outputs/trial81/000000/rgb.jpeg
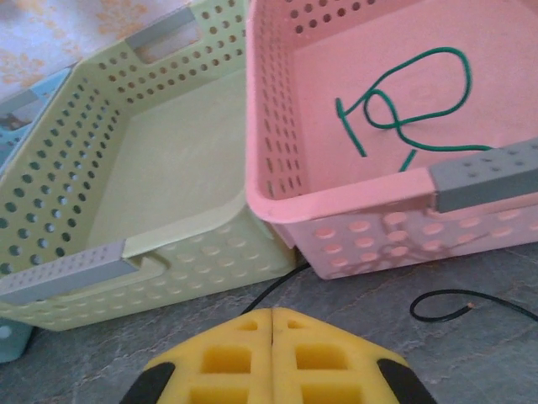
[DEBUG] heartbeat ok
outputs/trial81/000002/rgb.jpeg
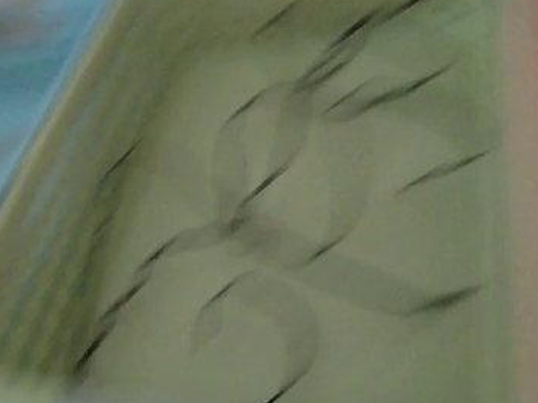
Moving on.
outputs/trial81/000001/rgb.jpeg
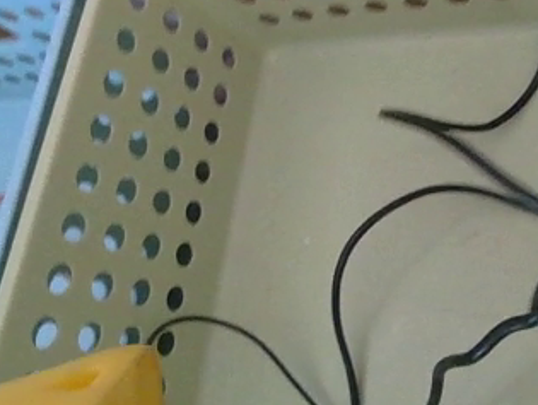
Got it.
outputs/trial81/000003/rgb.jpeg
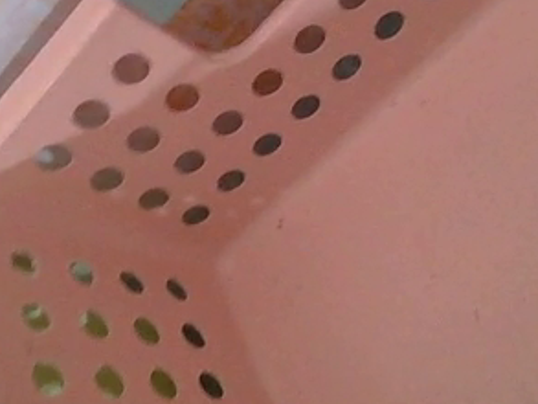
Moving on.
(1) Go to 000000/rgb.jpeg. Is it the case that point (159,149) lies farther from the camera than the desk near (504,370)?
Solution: yes
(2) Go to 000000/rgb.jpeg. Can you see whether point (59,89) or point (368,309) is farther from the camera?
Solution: point (59,89)
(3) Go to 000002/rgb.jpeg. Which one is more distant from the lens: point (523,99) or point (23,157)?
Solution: point (23,157)
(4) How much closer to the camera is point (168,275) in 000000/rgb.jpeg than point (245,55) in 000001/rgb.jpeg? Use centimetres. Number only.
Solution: 8
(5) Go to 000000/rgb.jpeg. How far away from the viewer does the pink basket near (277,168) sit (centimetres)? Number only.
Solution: 17
